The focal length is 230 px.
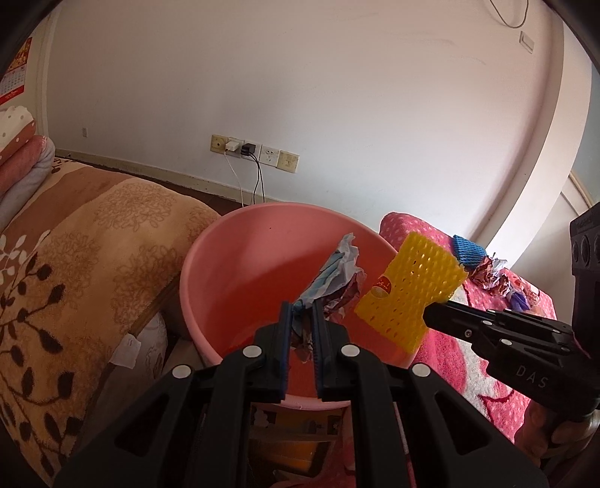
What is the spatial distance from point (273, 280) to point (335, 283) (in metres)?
0.21

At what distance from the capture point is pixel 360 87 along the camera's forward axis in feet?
2.31

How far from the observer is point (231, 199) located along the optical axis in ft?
3.73

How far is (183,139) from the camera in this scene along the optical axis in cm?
97.8

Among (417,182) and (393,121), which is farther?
(417,182)

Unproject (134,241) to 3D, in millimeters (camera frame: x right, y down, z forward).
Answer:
(-166, -6, 185)

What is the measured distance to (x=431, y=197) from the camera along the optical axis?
905 millimetres

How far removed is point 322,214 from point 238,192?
3.015ft

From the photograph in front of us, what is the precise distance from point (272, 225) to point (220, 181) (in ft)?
3.12

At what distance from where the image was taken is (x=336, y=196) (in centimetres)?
101.6

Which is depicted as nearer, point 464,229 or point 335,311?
point 335,311

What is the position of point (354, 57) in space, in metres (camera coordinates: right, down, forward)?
(0.200, -0.708, 0.630)

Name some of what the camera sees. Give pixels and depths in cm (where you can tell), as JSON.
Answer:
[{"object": "blue foam net", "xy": [467, 250]}, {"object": "crumpled foil wrapper", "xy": [495, 280], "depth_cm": 27.7}, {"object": "brown floral bed", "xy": [75, 263]}, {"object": "yellow foam fruit net", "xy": [409, 289]}, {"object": "pink blanket", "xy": [450, 353], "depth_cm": 19.1}, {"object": "pink plastic basin", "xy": [240, 263], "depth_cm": 26.8}]

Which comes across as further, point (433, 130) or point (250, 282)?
point (433, 130)

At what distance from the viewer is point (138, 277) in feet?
0.59

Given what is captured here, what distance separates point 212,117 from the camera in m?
0.89

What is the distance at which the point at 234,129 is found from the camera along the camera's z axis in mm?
909

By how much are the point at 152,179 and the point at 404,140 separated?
4.455ft
